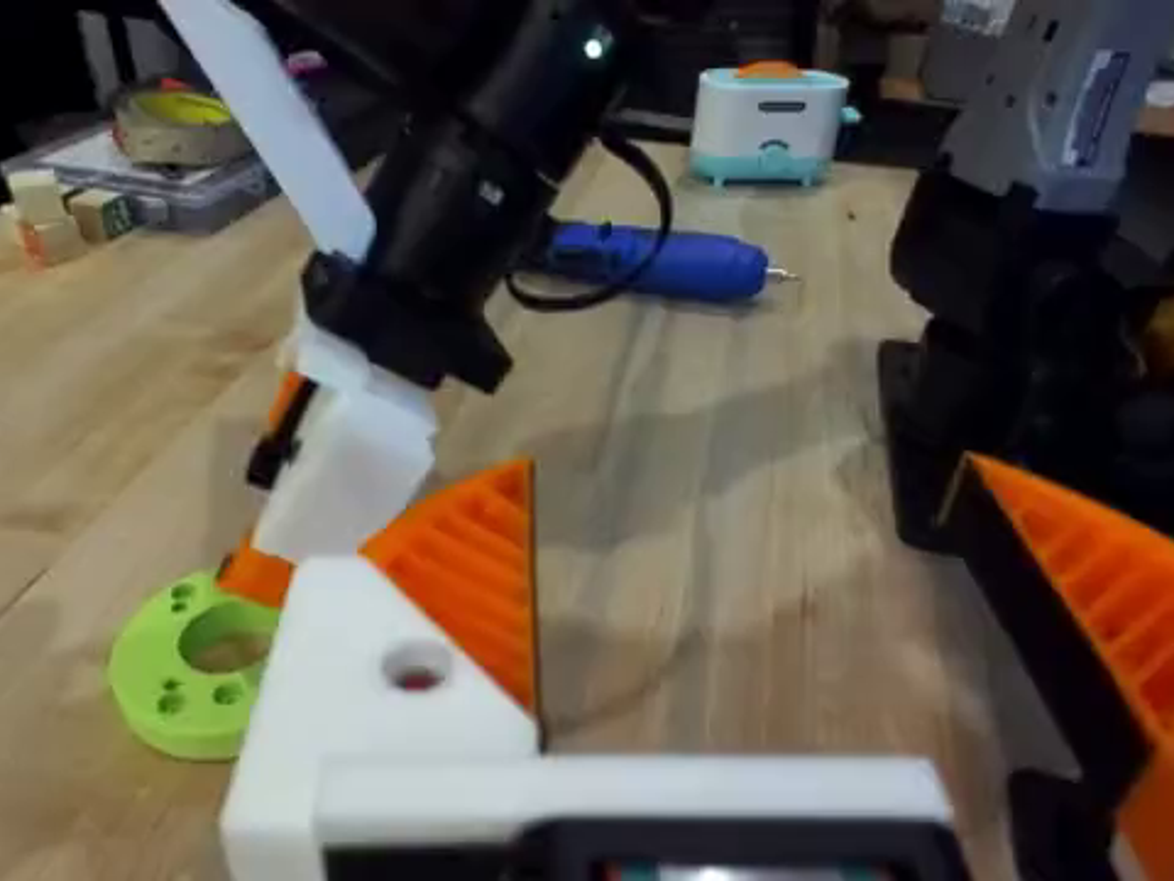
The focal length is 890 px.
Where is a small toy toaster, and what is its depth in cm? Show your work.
Location: (774, 123)
Edges: (693, 123), (840, 123)
Apparent size = 840 - 693 = 147 px
Actual size ≈ 13.4 cm
Distance = focal length * actual size / apparent size = 890 * 13.4 / 147 = 81.1 cm
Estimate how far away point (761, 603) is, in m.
0.40
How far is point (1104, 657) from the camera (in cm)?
15.3
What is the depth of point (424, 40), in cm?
26.8
